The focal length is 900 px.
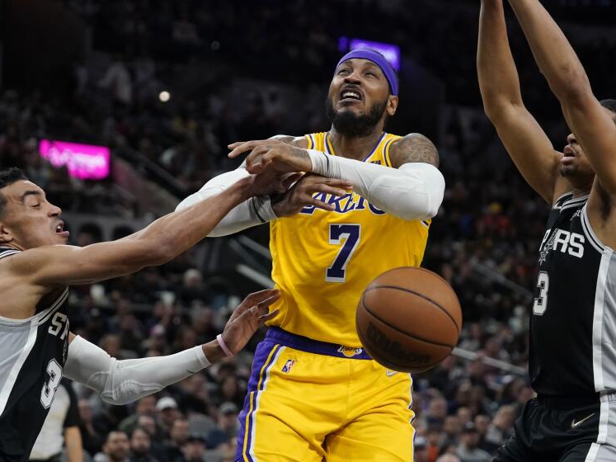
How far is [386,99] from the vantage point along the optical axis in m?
4.55

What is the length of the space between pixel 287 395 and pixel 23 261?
1.30 metres

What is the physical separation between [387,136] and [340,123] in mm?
274

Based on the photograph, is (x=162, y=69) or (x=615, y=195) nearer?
(x=615, y=195)

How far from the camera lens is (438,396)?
11.7 m

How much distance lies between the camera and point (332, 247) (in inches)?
166

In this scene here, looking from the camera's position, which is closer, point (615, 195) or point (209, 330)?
point (615, 195)

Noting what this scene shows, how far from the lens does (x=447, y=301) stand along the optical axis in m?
3.85

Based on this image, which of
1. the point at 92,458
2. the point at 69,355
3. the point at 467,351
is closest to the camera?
the point at 69,355

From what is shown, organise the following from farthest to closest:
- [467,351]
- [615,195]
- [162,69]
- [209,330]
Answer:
[162,69] → [467,351] → [209,330] → [615,195]

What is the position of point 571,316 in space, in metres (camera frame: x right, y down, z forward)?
(1.10, 0.36, 3.73)

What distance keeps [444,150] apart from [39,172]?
43.5 feet

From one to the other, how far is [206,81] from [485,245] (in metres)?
8.13

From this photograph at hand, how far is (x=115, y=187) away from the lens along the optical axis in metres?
16.6

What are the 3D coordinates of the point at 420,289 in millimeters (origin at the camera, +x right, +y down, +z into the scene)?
(482, 248, 3819)

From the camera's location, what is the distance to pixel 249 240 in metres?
14.0

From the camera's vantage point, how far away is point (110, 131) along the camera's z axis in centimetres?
1756

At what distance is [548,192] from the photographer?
172 inches

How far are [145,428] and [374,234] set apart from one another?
201 inches

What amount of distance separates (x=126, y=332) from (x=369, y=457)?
6.96m

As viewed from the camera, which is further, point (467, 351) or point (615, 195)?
point (467, 351)

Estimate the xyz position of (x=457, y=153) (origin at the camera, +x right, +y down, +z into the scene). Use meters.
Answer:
(4.06, -2.10, 24.37)

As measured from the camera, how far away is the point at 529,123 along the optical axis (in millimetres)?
4384
